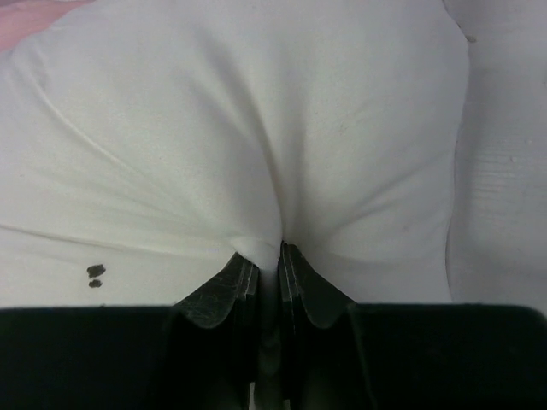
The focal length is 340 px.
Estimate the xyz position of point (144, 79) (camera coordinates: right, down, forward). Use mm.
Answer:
(-70, -69, 182)

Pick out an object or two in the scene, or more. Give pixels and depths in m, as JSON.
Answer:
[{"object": "white pillow", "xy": [257, 111], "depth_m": 0.171}]

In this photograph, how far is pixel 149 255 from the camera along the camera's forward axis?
19.8cm

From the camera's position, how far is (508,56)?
0.18 m

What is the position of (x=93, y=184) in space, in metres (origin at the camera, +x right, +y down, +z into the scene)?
(-0.108, -0.013, 0.200)

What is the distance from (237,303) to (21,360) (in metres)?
0.05

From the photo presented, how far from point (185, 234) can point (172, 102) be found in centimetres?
7.2

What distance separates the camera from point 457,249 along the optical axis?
0.645 feet

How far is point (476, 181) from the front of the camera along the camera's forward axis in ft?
0.64

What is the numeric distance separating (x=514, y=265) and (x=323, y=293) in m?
0.16

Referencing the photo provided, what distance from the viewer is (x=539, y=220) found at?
6.99 inches

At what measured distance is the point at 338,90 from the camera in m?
0.17

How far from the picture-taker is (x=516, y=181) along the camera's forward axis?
0.18 m

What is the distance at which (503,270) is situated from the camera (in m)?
0.19

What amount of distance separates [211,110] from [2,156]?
0.15 metres
